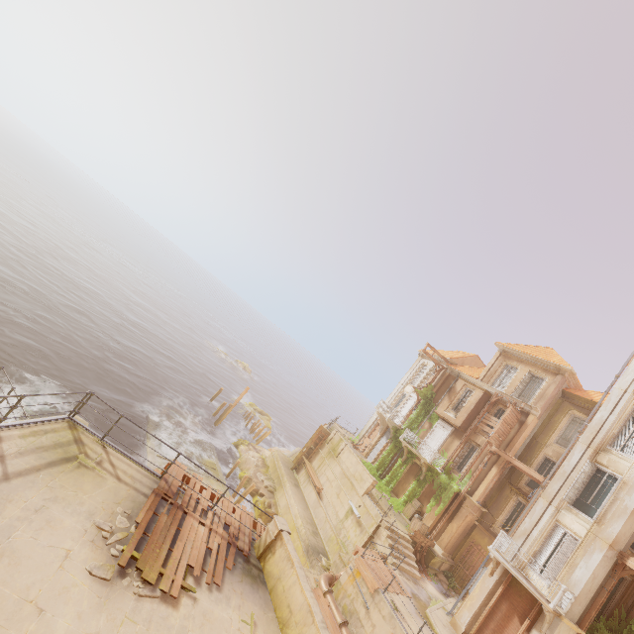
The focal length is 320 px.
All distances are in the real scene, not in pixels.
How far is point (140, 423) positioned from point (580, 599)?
30.3 meters

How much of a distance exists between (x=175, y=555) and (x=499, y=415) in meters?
26.1

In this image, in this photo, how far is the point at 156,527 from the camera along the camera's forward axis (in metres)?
8.40

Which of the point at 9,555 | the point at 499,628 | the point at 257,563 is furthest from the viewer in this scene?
the point at 499,628

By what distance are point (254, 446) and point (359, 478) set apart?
46.2ft

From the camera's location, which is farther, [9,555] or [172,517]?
[172,517]

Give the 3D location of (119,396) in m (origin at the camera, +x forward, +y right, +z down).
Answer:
(28.55, -17.80, 7.18)

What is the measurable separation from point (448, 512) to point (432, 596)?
20.0 ft

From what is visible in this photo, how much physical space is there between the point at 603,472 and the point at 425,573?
1269cm

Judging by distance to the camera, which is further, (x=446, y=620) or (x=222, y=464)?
(x=222, y=464)

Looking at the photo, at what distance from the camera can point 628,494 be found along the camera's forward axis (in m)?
15.5

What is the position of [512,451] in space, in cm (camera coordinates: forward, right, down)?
(2359, 1456, 999)

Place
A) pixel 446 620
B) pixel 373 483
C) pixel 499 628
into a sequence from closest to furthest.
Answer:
pixel 499 628 → pixel 446 620 → pixel 373 483

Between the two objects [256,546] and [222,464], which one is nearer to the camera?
[256,546]

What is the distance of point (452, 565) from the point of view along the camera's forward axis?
912 inches

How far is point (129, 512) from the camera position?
830cm

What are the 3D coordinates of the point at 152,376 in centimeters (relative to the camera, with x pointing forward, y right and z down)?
(3700, -1925, 700)

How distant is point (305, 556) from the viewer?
20734mm

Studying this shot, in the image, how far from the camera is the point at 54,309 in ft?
113

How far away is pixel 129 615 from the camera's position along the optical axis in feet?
20.6

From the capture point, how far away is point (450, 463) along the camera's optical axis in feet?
85.4

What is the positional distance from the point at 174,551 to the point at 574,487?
65.5 ft

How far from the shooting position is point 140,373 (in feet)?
116
